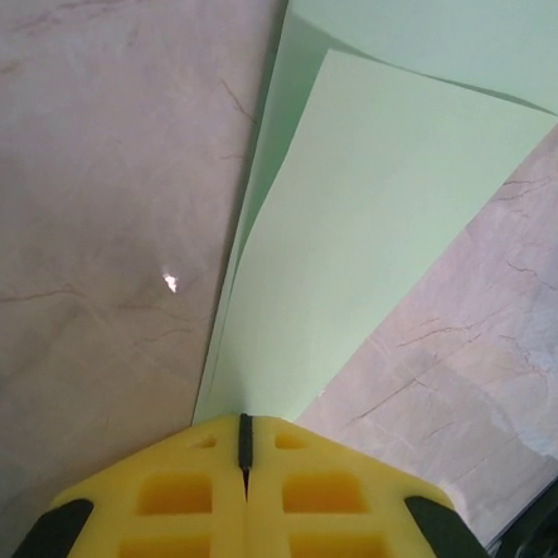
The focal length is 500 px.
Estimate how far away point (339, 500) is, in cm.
7.2
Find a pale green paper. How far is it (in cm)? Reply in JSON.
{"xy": [398, 154], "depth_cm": 9.1}
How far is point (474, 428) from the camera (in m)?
0.188
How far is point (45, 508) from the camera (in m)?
0.072
